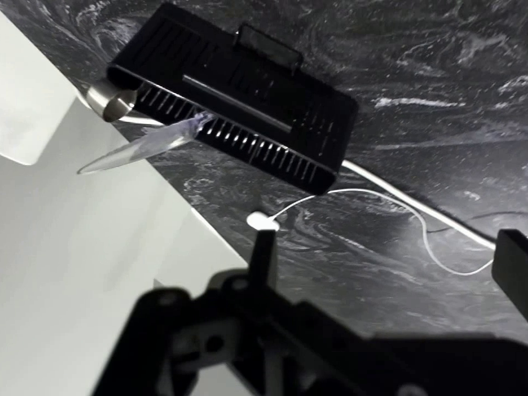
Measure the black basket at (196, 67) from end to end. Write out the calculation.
Real span: about 25.2 cm
Edges: (132, 39), (347, 142)
Apparent span = sqrt((347 - 132)^2 + (142 - 39)^2) = 238 px
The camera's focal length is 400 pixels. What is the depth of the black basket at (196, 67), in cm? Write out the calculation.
Distance from the camera = focal length * real span / apparent span = 400 * 25.2 / 238 = 42.4 cm
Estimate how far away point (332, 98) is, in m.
0.476
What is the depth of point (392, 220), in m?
0.685
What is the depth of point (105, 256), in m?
0.843
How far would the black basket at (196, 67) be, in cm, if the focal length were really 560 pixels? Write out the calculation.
Distance from the camera = focal length * real span / apparent span = 560 * 25.2 / 238 = 59.3 cm
